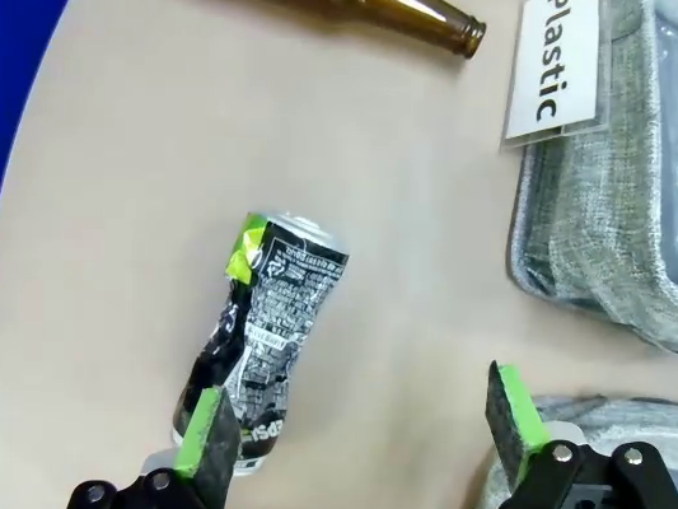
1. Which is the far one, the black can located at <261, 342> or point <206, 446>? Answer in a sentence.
Between the black can located at <261, 342> and point <206, 446>, the object deeper in the scene is the black can located at <261, 342>.
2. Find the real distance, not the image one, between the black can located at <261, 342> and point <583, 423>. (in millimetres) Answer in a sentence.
Between the black can located at <261, 342> and point <583, 423>, the distance is 175 millimetres.
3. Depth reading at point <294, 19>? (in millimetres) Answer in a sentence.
From the viewpoint of this photo, point <294, 19> is 271 millimetres away.
